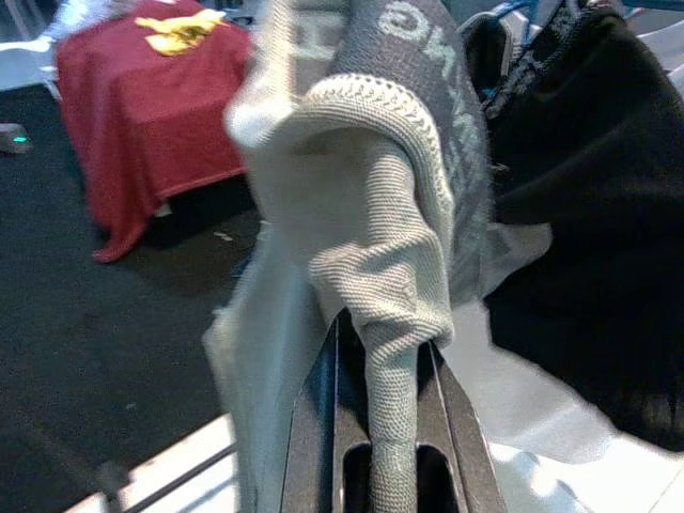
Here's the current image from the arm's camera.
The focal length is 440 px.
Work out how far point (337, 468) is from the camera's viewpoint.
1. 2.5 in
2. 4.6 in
1.

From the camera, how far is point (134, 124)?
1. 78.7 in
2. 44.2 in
2.

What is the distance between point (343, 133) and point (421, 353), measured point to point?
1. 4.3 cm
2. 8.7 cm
1.

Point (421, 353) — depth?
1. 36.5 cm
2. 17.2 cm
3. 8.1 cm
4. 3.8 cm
3.

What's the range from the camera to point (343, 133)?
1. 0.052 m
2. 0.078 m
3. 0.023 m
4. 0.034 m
2.

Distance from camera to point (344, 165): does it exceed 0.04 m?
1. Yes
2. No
1.

